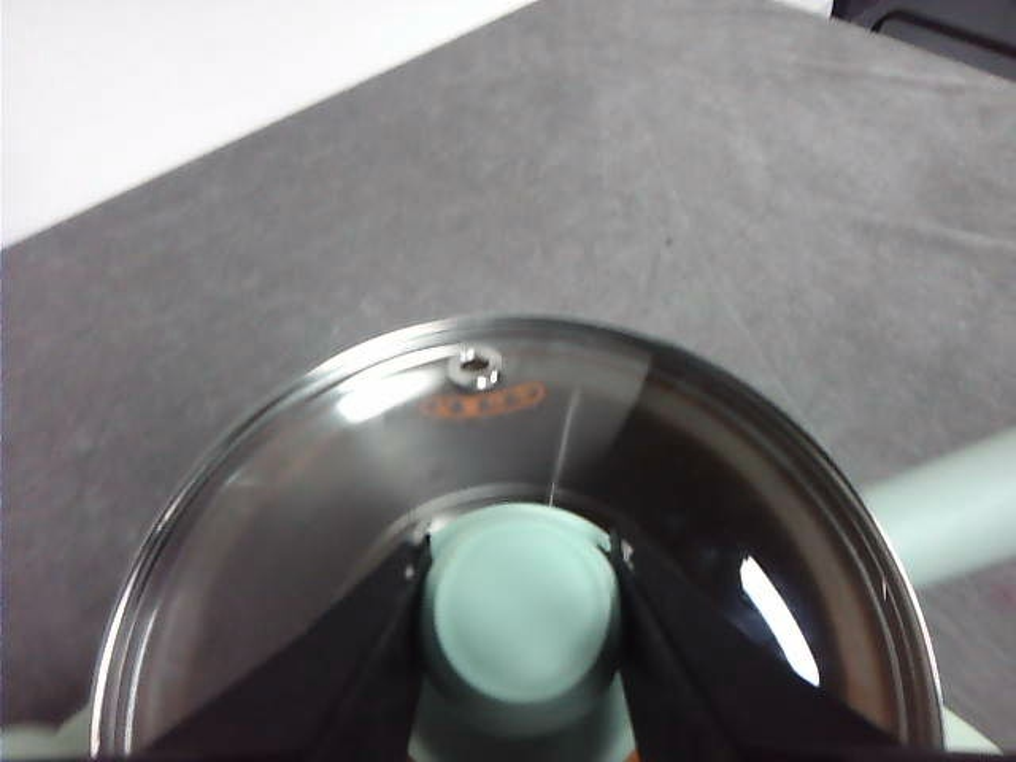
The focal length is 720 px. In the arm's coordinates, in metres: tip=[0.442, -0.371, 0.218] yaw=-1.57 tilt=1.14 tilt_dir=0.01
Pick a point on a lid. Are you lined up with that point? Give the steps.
Lid: at (435, 421)
Where the gripper would land if lowered vertically: (525, 555)
Offset right in the picture ≈ -0.025 m
Offset up in the picture ≈ 0.065 m
Picture right, in the arm's axes = (cos(yaw), sin(yaw)) = (cos(-1.57), sin(-1.57)) = (0.001, -1.000)
Picture up, in the arm's axes = (-sin(yaw), cos(yaw)) = (1.000, 0.001)
Move = offset right * picture right + offset up * picture up = -0.025 * (0.001, -1.000) + 0.065 * (1.000, 0.001) = (0.065, 0.025) m
Goal = tip + move = (0.442, -0.371) + (0.065, 0.025) = (0.507, -0.346) m
Distance to move = sqrt(0.065^2 + 0.025^2) = 0.070 m
Lined up (within 0.02 m)? 0.070 >= 0.02, so no
